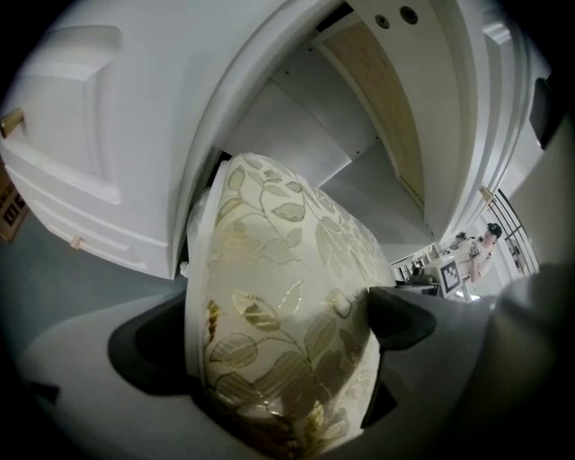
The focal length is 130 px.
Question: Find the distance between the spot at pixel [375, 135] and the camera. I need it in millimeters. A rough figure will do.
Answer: 554 millimeters

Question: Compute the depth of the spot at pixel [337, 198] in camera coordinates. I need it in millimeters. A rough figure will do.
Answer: 711 millimeters

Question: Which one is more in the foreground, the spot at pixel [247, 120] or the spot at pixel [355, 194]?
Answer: The spot at pixel [247, 120]

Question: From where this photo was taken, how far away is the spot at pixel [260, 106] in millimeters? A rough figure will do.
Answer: 438 millimeters

